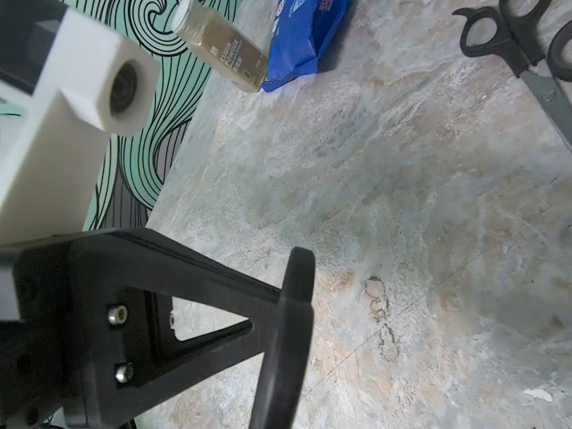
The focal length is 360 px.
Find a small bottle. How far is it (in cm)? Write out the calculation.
Location: (213, 38)
Edges: (204, 61), (235, 28)
Apparent span = sqrt((235 - 204)^2 + (61 - 28)^2) = 45 px
Real span ≈ 4.7 cm
Distance from the camera = focal length * real span / apparent span = 360 * 4.7 / 45 = 37.6 cm
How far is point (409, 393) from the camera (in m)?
0.204
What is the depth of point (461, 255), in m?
0.201
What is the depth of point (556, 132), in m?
0.182
